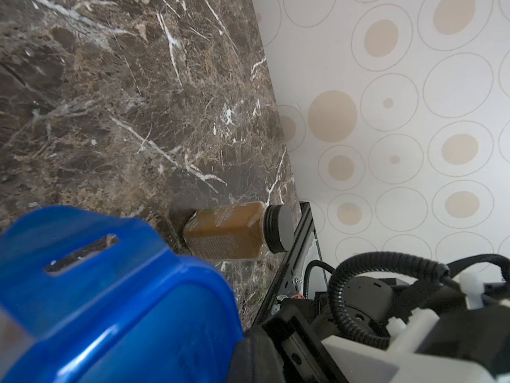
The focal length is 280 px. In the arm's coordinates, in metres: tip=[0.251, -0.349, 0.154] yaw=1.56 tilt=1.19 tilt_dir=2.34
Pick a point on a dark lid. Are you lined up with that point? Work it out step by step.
Dark lid: pixel (279, 229)
Spot straight below the gripper: (29, 318)
Gap right in the image ~ 0.136 m
Gap up in the image ~ 0.058 m
Image right, in the arm's axes = (cos(yaw), sin(yaw)) = (cos(1.56), sin(1.56)) = (0.011, 1.000)
Image up, in the arm's axes = (-sin(yaw), cos(yaw)) = (-1.000, 0.011)
Move = gap right * image right + gap up * image up = 0.136 * (0.011, 1.000) + 0.058 * (-1.000, 0.011) = (-0.057, 0.137) m
New position = tip + move = (0.251, -0.349) + (-0.057, 0.137) = (0.194, -0.212) m
Length of the move = sqrt((-0.057)**2 + 0.137**2) = 0.148 m
Lined up (within 0.02 m)? 0.148 >= 0.02, so no
